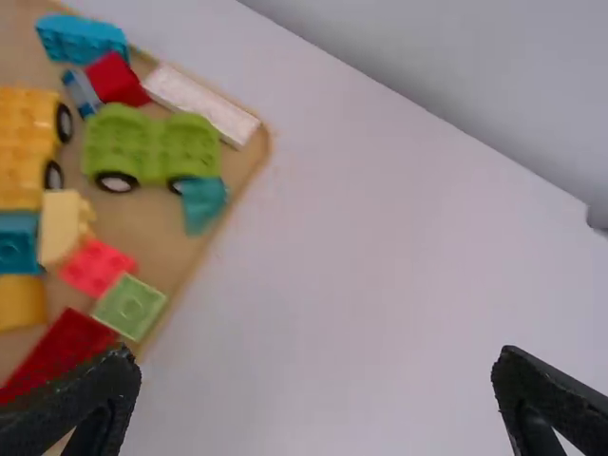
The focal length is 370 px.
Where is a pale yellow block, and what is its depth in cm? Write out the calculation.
Position in the image: (62, 227)
Edges: (63, 262), (70, 189)
Span in the image = √((70 − 63)² + (262 − 189)²) = 73 px
Real span ≈ 4.7 cm
Distance from the camera = focal length × real span / span in the image = 370 × 4.7 / 73 = 23.8 cm
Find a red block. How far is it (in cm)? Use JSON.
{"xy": [66, 354], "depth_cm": 21.2}
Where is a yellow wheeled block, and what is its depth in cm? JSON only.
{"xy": [24, 146], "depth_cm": 24.4}
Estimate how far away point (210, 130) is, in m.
0.290
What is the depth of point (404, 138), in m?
0.380
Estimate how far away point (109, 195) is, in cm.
27.6
